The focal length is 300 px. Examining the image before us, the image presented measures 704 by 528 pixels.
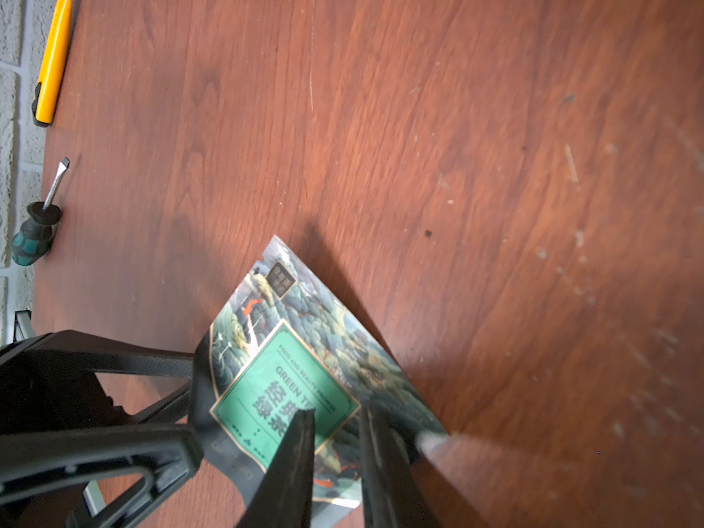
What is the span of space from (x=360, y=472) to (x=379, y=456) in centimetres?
3.1

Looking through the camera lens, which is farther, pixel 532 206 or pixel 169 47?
pixel 169 47

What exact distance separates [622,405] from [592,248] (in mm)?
32

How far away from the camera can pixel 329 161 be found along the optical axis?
10.8 cm

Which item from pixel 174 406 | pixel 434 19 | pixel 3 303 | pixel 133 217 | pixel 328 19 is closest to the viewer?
pixel 434 19

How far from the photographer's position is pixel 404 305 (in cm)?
9.2

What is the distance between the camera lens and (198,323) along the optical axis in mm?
155

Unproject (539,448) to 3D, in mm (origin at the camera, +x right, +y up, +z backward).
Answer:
(45, -42, -75)

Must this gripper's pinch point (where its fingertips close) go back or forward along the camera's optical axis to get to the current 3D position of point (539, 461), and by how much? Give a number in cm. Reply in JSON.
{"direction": "back", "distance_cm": 2.1}

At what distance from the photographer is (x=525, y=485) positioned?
0.251 ft

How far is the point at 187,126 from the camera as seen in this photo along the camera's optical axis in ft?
0.525

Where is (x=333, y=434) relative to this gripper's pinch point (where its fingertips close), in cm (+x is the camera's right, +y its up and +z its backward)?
(-0.3, -0.4, -0.5)

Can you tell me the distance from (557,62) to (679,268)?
49 mm

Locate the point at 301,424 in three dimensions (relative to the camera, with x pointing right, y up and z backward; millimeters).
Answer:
(-15, -44, -87)

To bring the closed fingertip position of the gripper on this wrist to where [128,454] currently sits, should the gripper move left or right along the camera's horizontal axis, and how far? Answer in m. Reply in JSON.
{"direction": "left", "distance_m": 0.072}

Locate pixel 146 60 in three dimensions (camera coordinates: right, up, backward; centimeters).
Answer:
(-13.7, 12.6, -18.8)

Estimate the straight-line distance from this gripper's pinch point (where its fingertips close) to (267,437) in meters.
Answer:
0.032

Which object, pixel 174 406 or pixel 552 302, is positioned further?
pixel 174 406

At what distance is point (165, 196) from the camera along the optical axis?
0.173 meters

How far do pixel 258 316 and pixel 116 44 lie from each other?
253mm

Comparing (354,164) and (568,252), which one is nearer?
(568,252)

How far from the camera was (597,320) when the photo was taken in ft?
0.226

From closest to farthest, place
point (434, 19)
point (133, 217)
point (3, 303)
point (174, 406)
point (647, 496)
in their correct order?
point (647, 496) → point (434, 19) → point (174, 406) → point (133, 217) → point (3, 303)

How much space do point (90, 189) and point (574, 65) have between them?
1.101ft

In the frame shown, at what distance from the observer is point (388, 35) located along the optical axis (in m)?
0.095

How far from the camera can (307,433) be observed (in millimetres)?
86

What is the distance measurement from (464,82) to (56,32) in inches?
16.38
